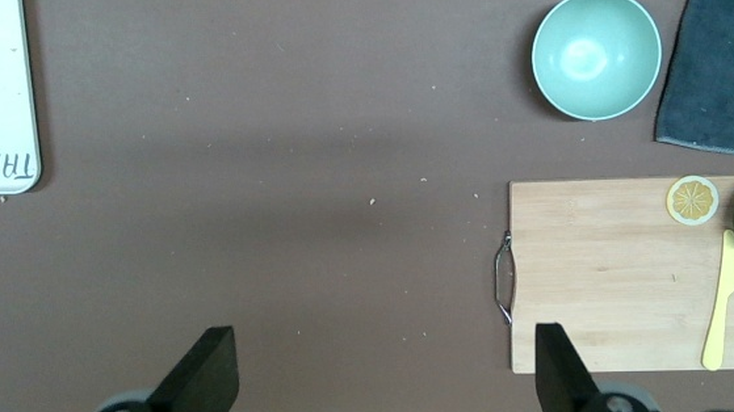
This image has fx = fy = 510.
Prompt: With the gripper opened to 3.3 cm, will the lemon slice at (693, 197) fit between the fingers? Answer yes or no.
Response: No.

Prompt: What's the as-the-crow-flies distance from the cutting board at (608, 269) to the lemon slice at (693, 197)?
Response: 12.7 cm.

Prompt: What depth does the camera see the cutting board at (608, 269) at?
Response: 59.4 cm.

